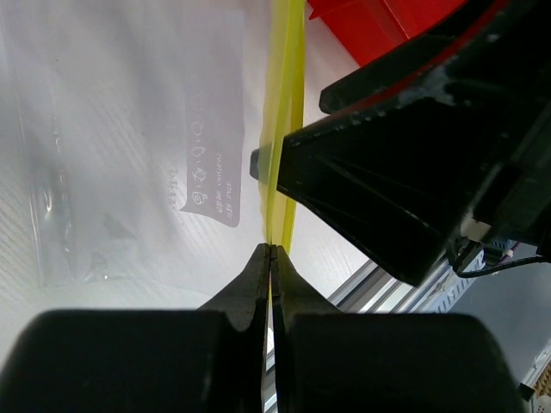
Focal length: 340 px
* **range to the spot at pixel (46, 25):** 17 centimetres
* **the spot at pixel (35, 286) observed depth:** 19 centimetres
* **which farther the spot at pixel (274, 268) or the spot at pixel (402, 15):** The spot at pixel (402, 15)
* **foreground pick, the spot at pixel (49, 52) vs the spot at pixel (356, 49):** The spot at pixel (49, 52)
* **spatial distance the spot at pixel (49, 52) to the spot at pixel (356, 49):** 21 centimetres
